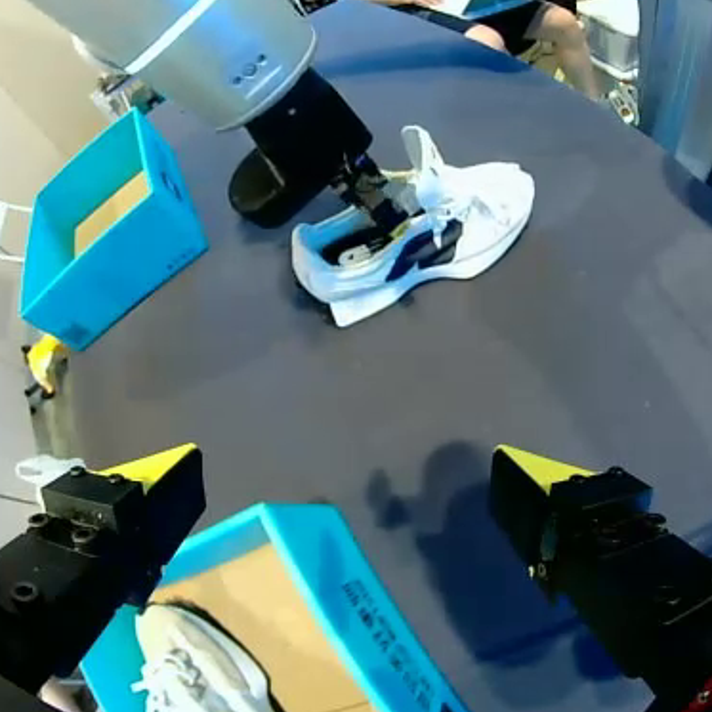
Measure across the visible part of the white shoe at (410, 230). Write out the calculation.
Real size ~ 23.4 cm
Endpoints: (328, 306), (484, 164)
Size in pixels = sqrt((484 - 328)**2 + (306 - 164)**2) = 211 px
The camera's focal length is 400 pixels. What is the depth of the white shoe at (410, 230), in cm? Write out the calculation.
Depth = focal length * real size / size in pixels = 400 * 23.4 / 211 = 44.4 cm
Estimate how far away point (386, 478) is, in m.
0.367
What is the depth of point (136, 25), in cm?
14.4
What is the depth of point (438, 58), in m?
0.665
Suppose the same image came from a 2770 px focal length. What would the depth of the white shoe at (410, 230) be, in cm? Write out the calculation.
Depth = focal length * real size / size in pixels = 2770 * 23.4 / 211 = 307.2 cm
